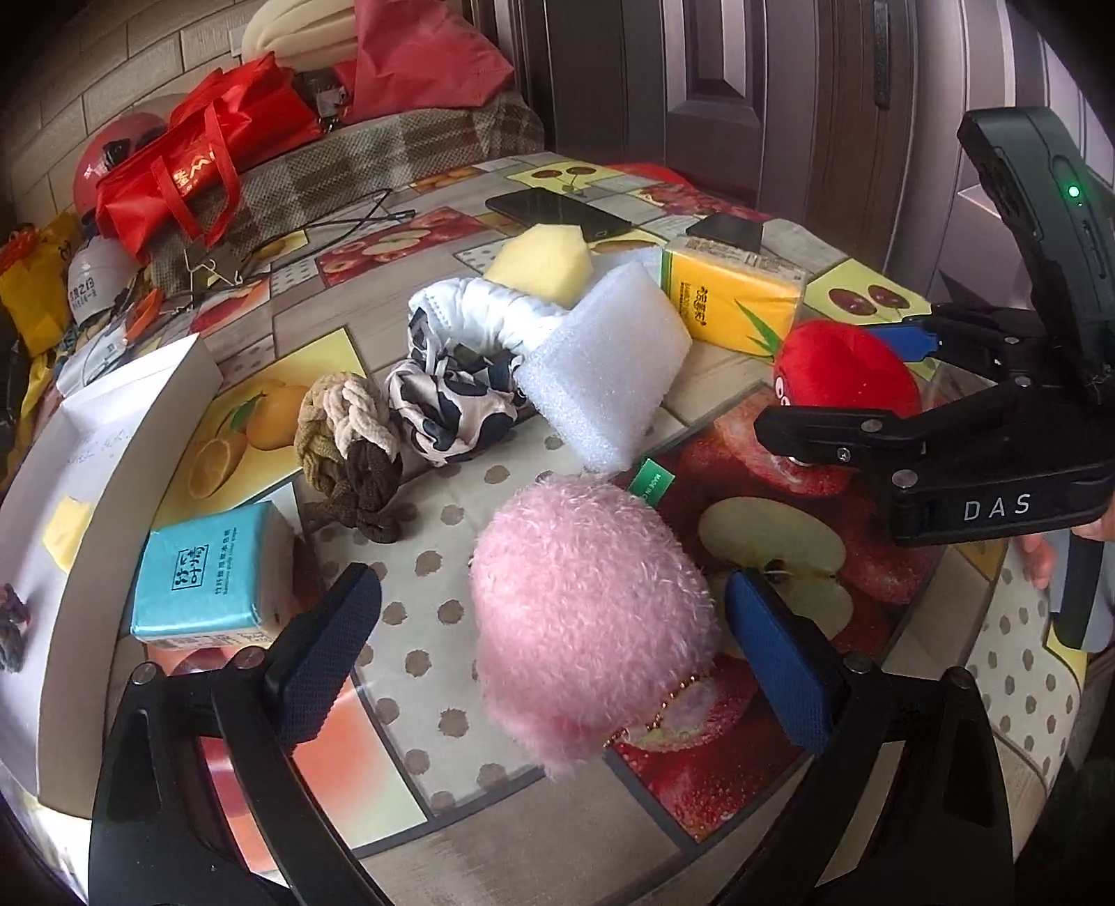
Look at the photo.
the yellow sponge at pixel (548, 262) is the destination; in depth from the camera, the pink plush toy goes farther
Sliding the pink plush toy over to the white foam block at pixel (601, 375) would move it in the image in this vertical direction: up.
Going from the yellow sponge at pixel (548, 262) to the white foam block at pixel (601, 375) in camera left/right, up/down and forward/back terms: 2.0 cm to the right, 7.3 cm down and 5.9 cm back.
